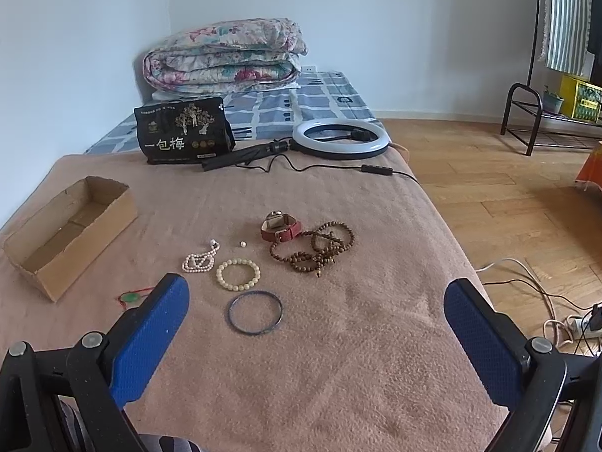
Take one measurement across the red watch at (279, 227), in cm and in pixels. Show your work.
Actual size ~ 6.8 cm
Edge pixels: (260, 227), (301, 227)
Apparent size = 301 - 260 = 41 px
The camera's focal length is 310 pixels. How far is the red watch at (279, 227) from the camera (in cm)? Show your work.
Depth = focal length * actual size / apparent size = 310 * 6.8 / 41 = 51.4 cm
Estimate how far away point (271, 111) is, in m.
1.083
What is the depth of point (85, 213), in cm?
51.0
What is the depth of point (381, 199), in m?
0.573
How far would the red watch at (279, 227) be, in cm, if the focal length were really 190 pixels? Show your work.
Depth = focal length * actual size / apparent size = 190 * 6.8 / 41 = 31.5 cm
